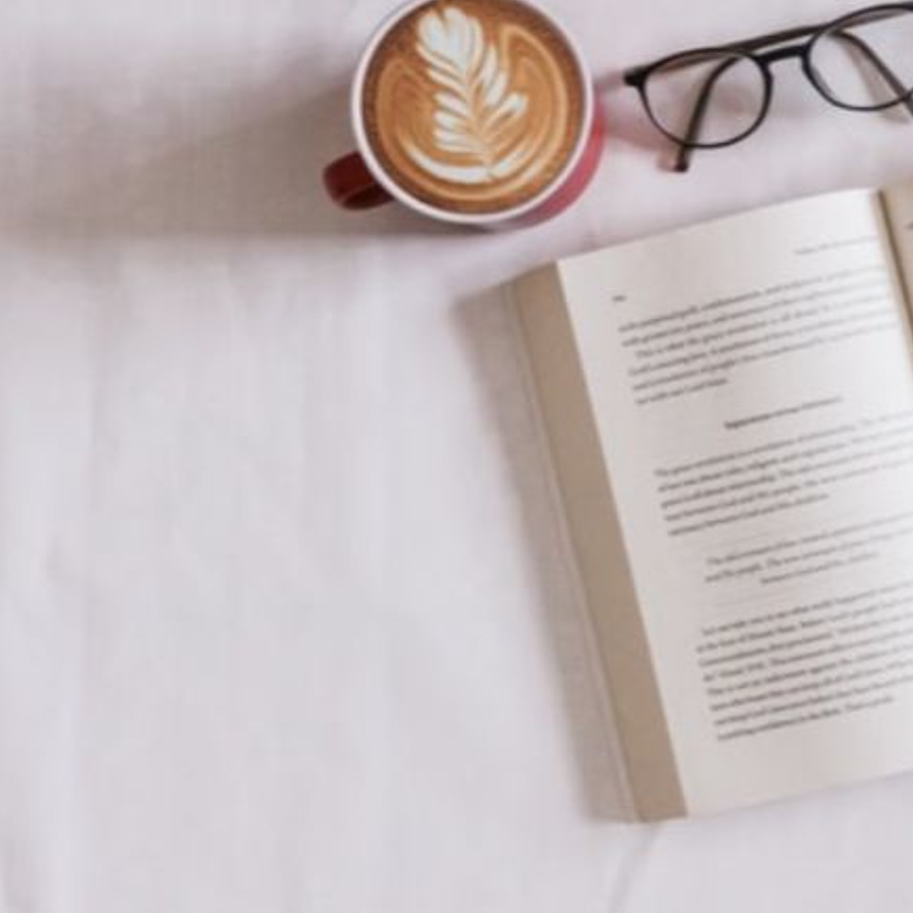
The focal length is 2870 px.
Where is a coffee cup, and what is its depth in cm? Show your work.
Pixel: (469, 114)
Edge pixels: (355, 129), (595, 99)
Size in pixels = √((595 − 355)² + (129 − 99)²) = 242 px
Real size ≈ 8.6 cm
Depth = focal length × real size / size in pixels = 2870 × 8.6 / 242 = 102.0 cm
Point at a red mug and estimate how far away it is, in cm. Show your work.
Pixel: (387, 187)
Edge pixels: (326, 166), (603, 129)
Size in pixels = √((603 − 326)² + (166 − 129)²) = 279 px
Real size ≈ 10.1 cm
Depth = focal length × real size / size in pixels = 2870 × 10.1 / 279 = 103.9 cm
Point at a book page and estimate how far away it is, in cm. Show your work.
Pixel: (777, 502)
Edge pixels: (710, 225), (844, 779)
Size in pixels = √((844 − 710)² + (779 − 225)²) = 570 px
Real size ≈ 21.2 cm
Depth = focal length × real size / size in pixels = 2870 × 21.2 / 570 = 106.7 cm
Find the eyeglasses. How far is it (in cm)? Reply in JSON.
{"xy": [827, 64], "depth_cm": 109.4}
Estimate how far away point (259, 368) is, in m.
1.084
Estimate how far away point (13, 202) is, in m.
1.083
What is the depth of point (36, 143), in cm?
108.3
